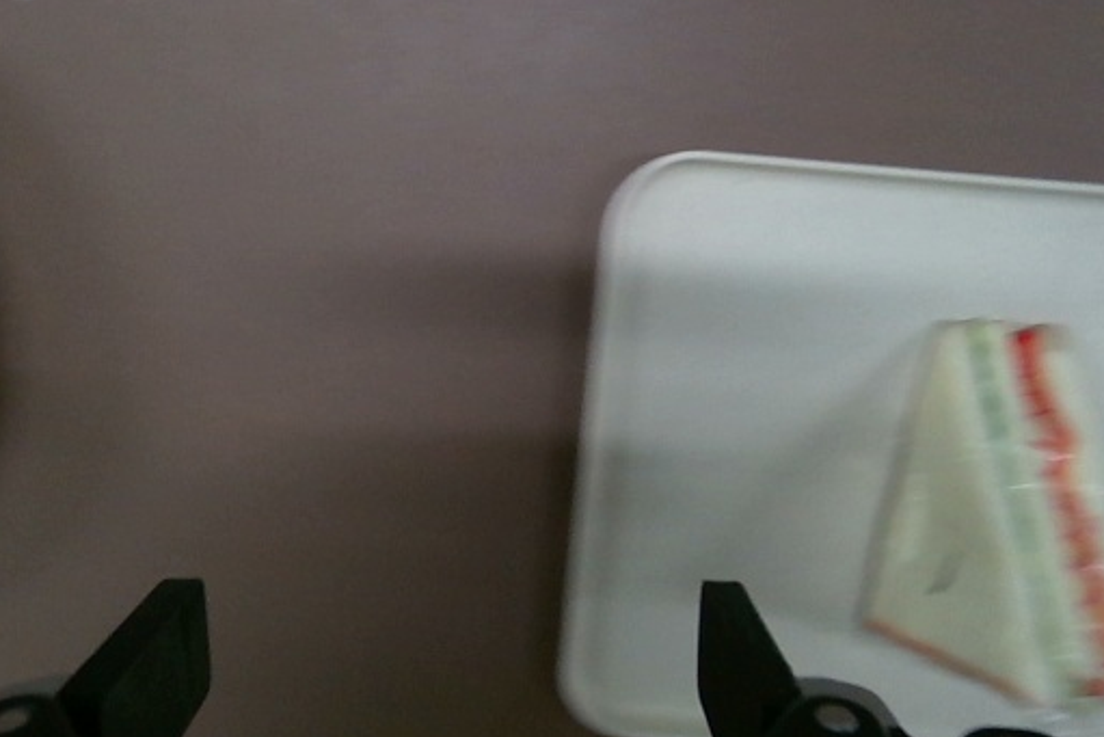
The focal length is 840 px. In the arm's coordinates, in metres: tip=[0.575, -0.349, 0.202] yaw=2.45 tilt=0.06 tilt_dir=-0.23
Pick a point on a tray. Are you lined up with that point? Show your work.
Tray: pixel (752, 420)
Spot straight below the gripper: (514, 356)
Gap right in the image ≈ 0.102 m
Gap up in the image ≈ -0.029 m
Image right, in the arm's axes = (cos(yaw), sin(yaw)) = (cos(2.45), sin(2.45)) = (-0.770, 0.638)
Image up, in the arm's axes = (-sin(yaw), cos(yaw)) = (-0.638, -0.770)
Move = gap right × image right + gap up × image up = 0.102 × (-0.770, 0.638) + (-0.029) × (-0.638, -0.770) = (-0.060, 0.087) m
Goal = tip + move = (0.575, -0.349) + (-0.060, 0.087) = (0.515, -0.262) m
Length of the move = √((-0.060)² + 0.087²) = 0.106 m
Lined up (within 0.02 m)? 0.106 ≥ 0.02, so no
